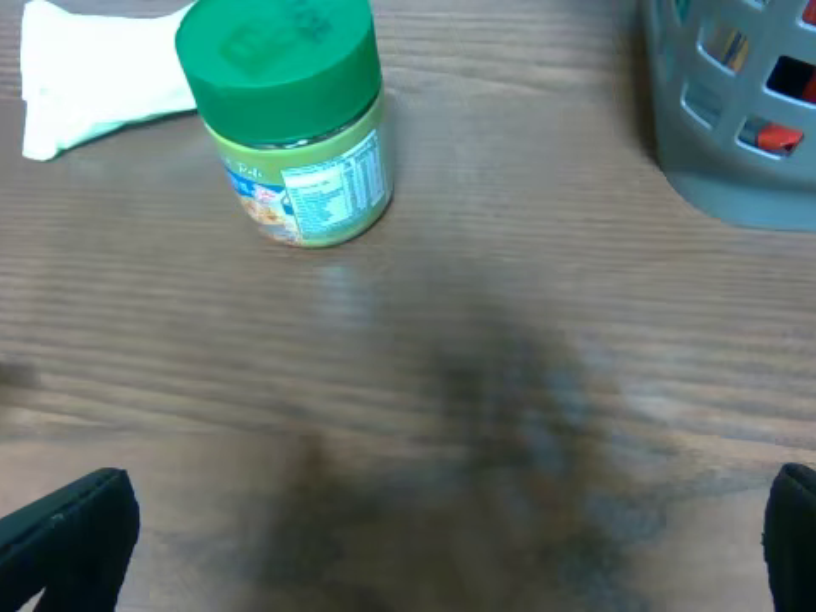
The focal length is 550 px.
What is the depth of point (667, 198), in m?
0.238
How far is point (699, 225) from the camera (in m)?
0.230
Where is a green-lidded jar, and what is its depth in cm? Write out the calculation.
Location: (279, 56)
Edge pixels: (210, 127), (383, 112)
Span in pixels = √((383 − 210)² + (127 − 112)²) = 174 px
Actual span ≈ 6.1 cm
Depth = focal length × actual span ÷ span in pixels = 550 × 6.1 ÷ 174 = 19.3 cm
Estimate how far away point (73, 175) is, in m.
0.270
